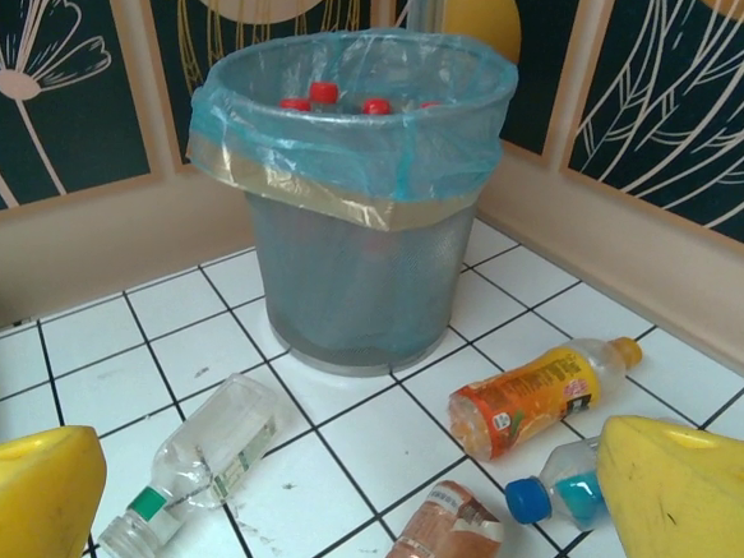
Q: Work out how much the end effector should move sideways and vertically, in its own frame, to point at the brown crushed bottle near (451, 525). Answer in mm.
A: Shift 75 mm to the right and 237 mm down.
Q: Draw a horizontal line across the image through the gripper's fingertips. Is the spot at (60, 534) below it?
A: Yep.
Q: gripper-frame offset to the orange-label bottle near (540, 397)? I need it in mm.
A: Using the gripper's own axes, the move from the fingertips to the orange-label bottle near (540, 397) is 172 mm to the right, 222 mm down and 264 mm forward.
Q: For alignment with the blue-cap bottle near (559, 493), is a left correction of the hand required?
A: nope
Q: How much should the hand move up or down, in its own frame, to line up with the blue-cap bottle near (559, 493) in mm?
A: 256 mm down relative to the gripper axis.
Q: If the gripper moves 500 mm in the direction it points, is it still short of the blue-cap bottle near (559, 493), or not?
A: nope
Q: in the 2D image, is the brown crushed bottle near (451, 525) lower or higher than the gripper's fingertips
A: The brown crushed bottle near (451, 525) is lower in the 2D image.
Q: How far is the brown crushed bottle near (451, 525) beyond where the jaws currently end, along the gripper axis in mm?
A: That'd be 155 mm.
